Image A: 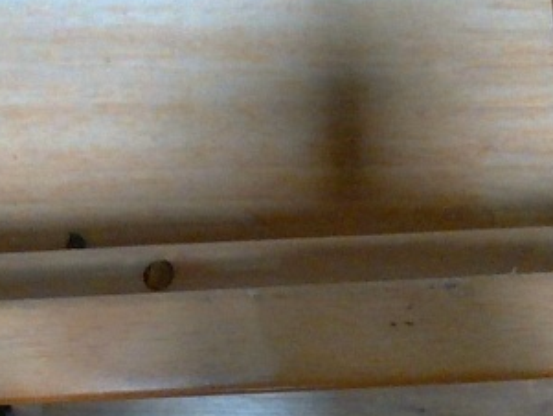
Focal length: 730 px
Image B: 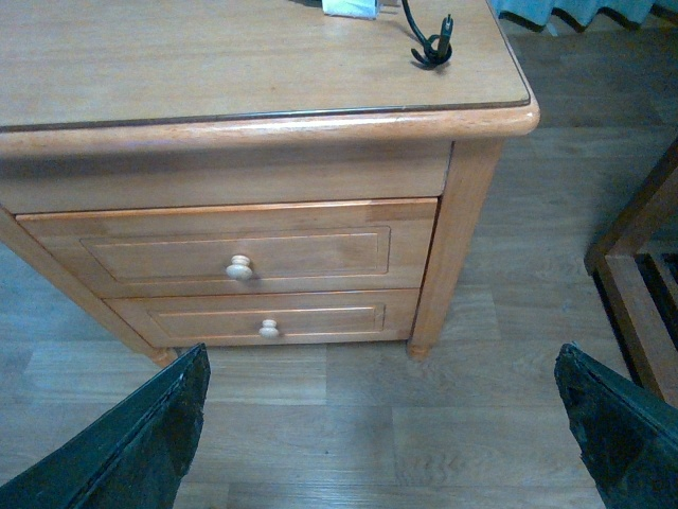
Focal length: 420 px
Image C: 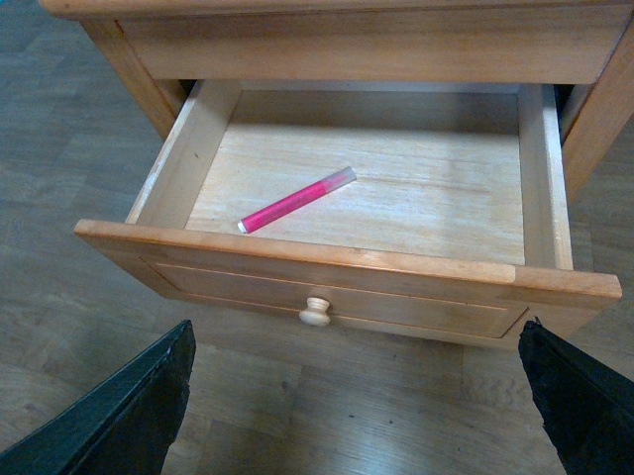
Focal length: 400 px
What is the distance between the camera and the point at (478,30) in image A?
around 21.5 centimetres
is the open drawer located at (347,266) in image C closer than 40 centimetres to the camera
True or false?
true
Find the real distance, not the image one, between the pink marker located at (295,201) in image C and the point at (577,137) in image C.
around 25.6 centimetres
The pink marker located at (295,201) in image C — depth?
around 40.0 centimetres
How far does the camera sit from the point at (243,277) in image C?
around 30.8 centimetres
